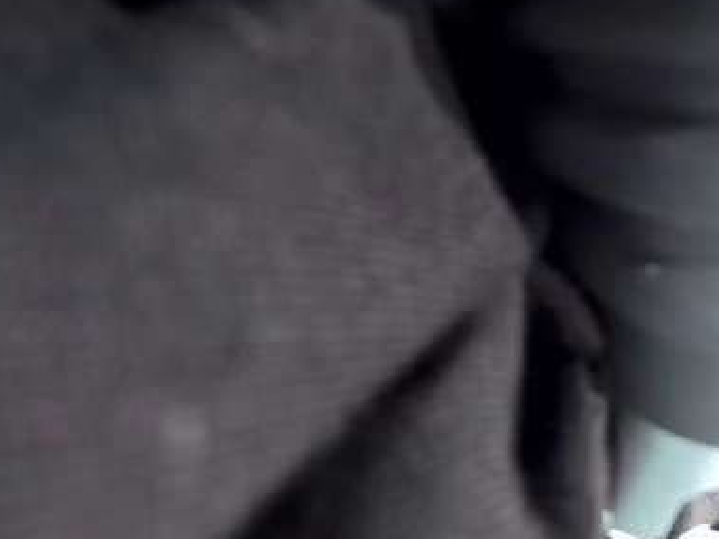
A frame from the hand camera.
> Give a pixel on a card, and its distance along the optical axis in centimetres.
This photo doesn't show any card.
> At which pixel can you see a black cloth, and how far away, in centimetres?
column 110, row 393, 6cm
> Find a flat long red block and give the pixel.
I'd need a view that shows the flat long red block, and this one doesn't.
